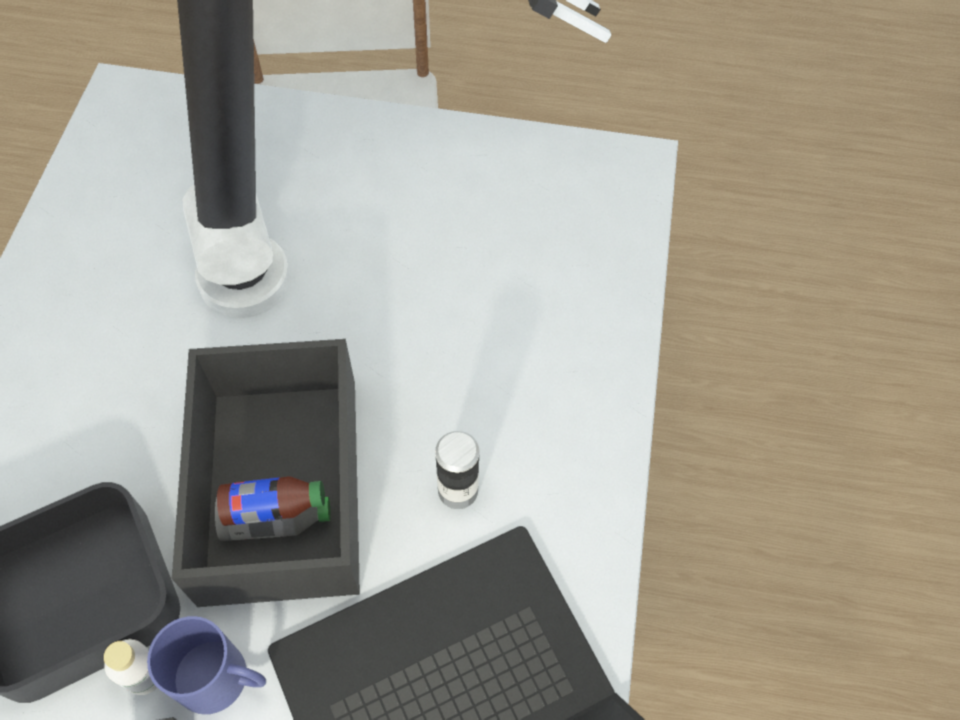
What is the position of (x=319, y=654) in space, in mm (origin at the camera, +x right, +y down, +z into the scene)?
(-192, 352, 1155)

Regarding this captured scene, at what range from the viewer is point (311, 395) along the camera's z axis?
133.5cm

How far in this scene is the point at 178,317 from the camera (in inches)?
55.03

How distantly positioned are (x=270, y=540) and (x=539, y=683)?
38.1cm

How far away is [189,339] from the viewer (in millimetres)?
1380

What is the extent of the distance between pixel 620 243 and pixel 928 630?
1230mm

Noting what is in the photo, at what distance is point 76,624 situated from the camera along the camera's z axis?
1177 mm

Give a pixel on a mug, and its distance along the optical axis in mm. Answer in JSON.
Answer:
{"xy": [197, 663], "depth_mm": 1155}

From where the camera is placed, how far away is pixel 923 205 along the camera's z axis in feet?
8.703

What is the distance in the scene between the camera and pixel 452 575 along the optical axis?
3.950 ft

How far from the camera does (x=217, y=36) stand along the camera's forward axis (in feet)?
3.297

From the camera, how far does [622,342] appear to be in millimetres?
1387

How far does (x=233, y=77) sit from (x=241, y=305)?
1.295ft

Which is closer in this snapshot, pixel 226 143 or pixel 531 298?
pixel 226 143

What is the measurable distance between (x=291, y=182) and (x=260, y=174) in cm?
5.3

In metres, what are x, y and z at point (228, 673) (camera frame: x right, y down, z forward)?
(-0.279, 0.348, 1.073)

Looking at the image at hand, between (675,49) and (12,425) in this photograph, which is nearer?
(12,425)

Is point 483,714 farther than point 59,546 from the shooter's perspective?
No
